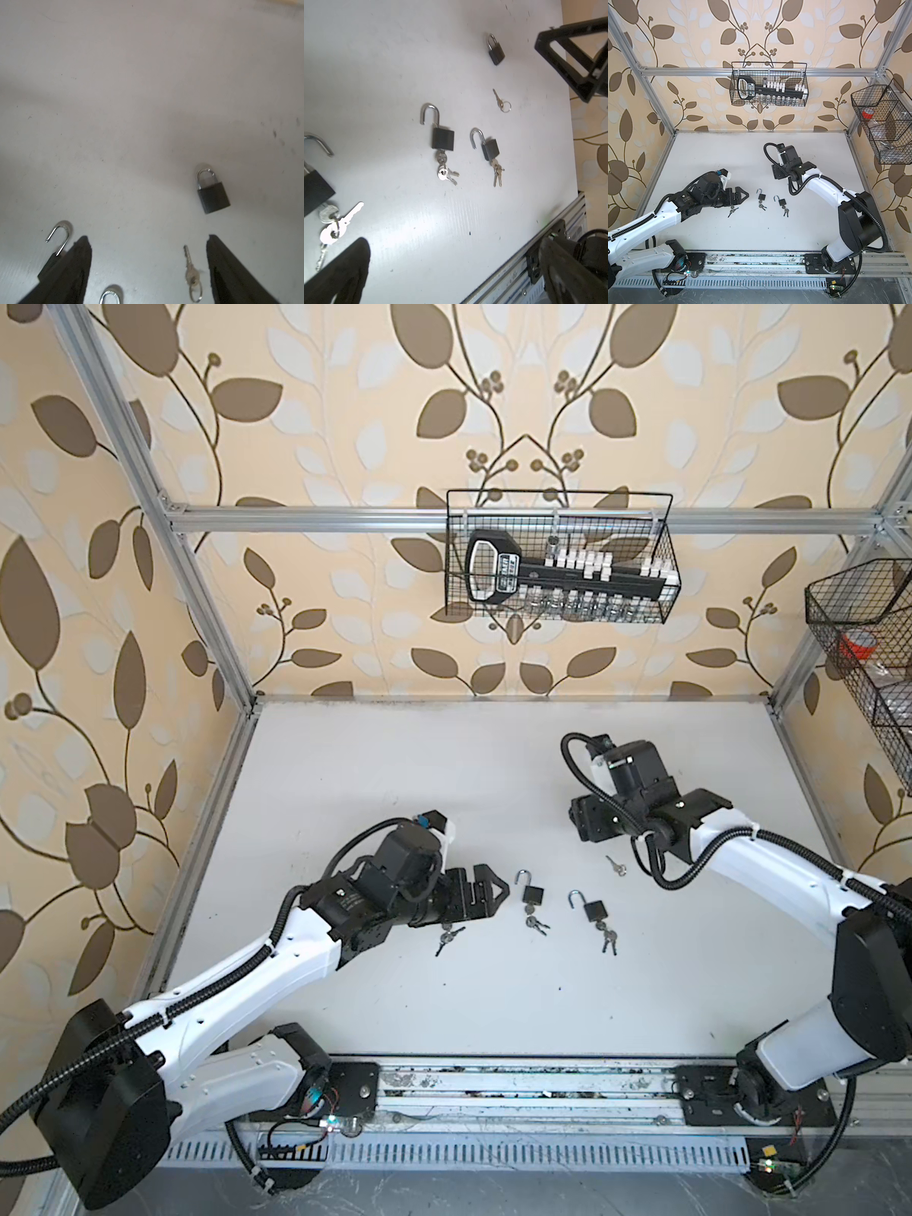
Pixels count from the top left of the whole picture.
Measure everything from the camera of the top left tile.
Gripper needs to face the loose key at (189, 271). What's the shift across and up/down, in millimetres?
=> 49 mm to the right; 123 mm down
Along the approach direction, how far is the loose key at (189, 271) past the fingertips, in millimetres?
=> 55 mm
